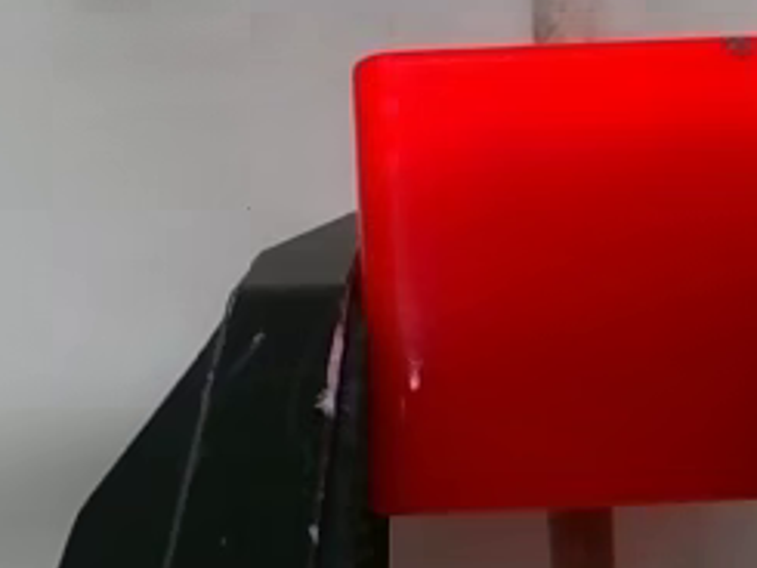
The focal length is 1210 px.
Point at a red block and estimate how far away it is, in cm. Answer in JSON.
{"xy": [594, 307], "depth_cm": 7.5}
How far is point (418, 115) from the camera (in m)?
0.079
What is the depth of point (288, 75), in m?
0.105
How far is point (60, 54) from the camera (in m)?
0.106
